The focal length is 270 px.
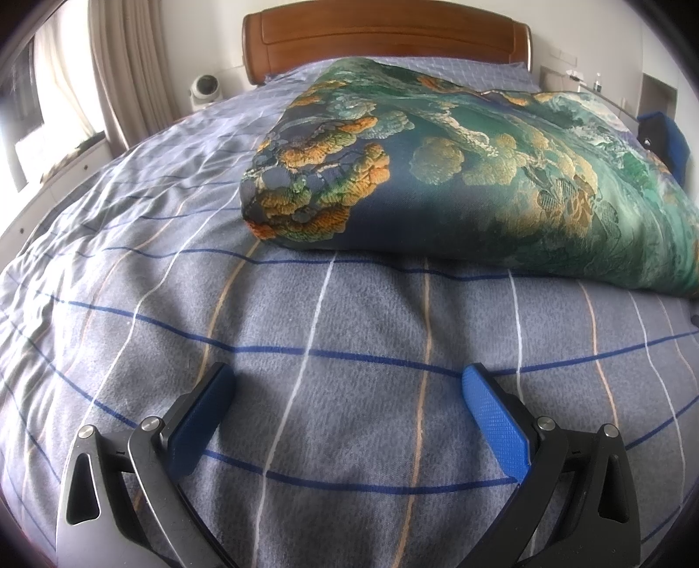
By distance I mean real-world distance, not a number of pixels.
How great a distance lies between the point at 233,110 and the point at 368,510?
2.758 ft

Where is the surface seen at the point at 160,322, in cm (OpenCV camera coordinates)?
(-10.5, 1.7, 12.7)

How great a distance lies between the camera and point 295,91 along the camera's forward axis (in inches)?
27.72

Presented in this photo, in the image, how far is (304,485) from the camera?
0.256ft

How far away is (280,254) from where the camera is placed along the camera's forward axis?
150mm

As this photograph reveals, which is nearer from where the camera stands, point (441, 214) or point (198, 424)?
point (198, 424)

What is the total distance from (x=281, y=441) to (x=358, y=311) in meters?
0.066

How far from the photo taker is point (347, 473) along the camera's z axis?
0.081m

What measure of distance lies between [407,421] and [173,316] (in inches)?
5.18

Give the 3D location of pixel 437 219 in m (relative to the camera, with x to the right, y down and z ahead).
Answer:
(0.038, -0.030, 0.104)

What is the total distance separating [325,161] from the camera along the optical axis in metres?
0.106

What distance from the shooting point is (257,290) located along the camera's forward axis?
0.136 metres

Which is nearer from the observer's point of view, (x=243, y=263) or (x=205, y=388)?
(x=205, y=388)

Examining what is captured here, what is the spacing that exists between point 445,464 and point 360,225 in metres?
0.104

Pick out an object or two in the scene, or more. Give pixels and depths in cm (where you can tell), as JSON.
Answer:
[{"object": "grey striped bedcover", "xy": [349, 315], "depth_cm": 12.2}, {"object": "wooden headboard", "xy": [385, 39]}]

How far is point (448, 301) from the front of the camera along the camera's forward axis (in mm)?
126

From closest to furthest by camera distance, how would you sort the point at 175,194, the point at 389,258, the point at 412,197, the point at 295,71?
1. the point at 412,197
2. the point at 389,258
3. the point at 175,194
4. the point at 295,71

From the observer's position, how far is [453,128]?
0.103 metres
